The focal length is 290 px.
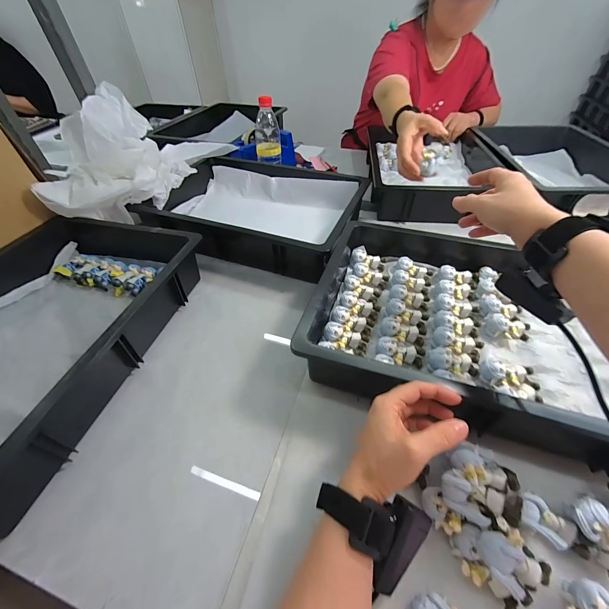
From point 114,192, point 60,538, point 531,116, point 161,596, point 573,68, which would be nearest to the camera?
point 161,596

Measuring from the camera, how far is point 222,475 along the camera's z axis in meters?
0.326

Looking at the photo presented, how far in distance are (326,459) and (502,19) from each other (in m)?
2.494

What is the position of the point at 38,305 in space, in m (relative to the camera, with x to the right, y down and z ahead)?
(-0.460, 0.001, 0.497)

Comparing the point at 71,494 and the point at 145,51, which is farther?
the point at 145,51

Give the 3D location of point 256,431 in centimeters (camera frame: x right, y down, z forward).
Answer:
(-6.0, 15.9, 35.9)

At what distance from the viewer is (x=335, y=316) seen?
418 millimetres

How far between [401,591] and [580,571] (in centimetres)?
16.6

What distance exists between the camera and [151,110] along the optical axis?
1.192 m

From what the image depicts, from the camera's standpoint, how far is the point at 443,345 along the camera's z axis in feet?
1.263

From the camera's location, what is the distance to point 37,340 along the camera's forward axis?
1.476 feet

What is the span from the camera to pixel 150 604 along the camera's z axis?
0.845ft

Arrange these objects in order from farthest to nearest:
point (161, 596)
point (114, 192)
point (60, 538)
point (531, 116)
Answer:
point (531, 116)
point (114, 192)
point (60, 538)
point (161, 596)

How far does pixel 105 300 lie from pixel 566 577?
0.694m

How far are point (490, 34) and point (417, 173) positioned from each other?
2.058 metres

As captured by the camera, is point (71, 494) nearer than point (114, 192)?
Yes

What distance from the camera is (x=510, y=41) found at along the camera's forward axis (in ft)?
5.544

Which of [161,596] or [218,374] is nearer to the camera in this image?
[161,596]

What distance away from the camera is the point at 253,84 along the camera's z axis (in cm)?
202.9

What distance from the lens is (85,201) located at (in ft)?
1.725

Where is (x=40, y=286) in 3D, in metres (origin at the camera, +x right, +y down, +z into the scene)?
(-0.478, -0.033, 0.519)

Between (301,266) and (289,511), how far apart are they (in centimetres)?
37.2

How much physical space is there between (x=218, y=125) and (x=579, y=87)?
196.1 cm
